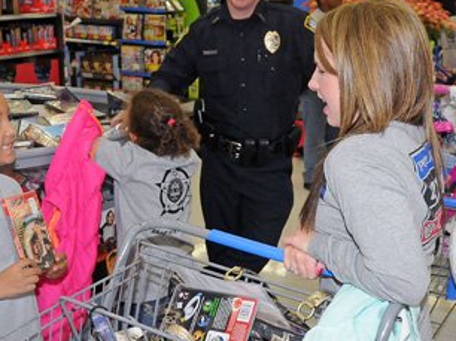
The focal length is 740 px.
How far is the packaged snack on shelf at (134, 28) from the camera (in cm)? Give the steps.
Endpoints: (132, 13), (132, 40)
Actual size ~ 33.1 cm
Size in the image = 40 - 13 = 27 px
Depth = focal length * actual size / size in the image = 740 * 33.1 / 27 = 907.2 cm
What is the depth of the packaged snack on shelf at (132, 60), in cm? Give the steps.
Endpoints: (132, 45), (132, 71)
Actual size ~ 32.1 cm
Size in the image = 71 - 45 = 26 px
Depth = focal length * actual size / size in the image = 740 * 32.1 / 26 = 913.6 cm
